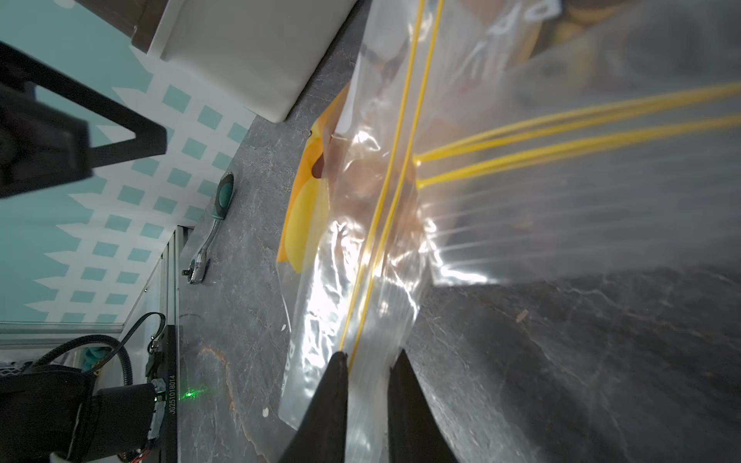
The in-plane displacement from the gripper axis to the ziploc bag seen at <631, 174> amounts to 10.4 cm right and 5.9 cm up.
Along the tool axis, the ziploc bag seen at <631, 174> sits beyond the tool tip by 3.7 cm.
